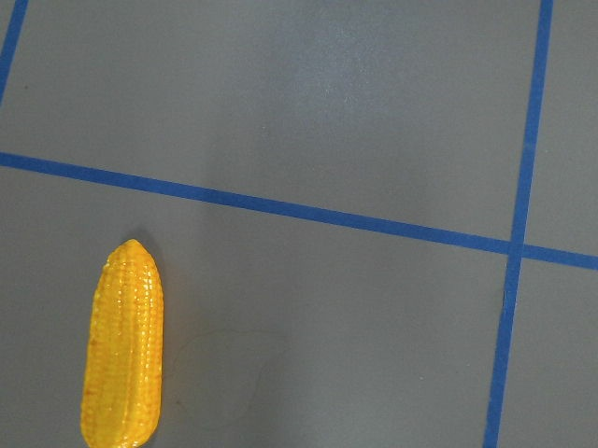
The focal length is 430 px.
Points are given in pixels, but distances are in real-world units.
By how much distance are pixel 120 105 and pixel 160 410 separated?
0.224 metres

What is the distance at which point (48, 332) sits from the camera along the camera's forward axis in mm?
308

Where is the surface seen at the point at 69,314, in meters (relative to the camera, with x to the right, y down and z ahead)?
(-0.165, 0.066, 0.309)

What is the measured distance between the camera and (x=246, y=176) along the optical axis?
1.047ft

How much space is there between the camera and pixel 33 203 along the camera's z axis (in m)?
0.315

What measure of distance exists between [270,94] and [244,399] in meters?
0.223

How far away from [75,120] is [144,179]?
69 millimetres

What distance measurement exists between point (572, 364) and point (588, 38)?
0.814 feet

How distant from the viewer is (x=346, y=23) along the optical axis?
0.329 metres

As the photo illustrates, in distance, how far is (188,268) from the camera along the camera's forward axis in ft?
1.028

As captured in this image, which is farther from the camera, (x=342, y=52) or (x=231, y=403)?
(x=342, y=52)

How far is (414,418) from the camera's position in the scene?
308 mm

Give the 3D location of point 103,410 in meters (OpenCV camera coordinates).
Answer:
(-0.121, 0.116, 0.265)

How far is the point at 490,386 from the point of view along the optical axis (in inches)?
12.23

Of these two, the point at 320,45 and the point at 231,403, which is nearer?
the point at 231,403

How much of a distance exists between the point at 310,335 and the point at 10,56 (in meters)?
0.307

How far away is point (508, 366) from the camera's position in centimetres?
31.2

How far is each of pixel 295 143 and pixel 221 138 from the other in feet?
0.180

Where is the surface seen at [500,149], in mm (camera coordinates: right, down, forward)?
(151, -55, 324)

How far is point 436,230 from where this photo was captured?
12.54 inches
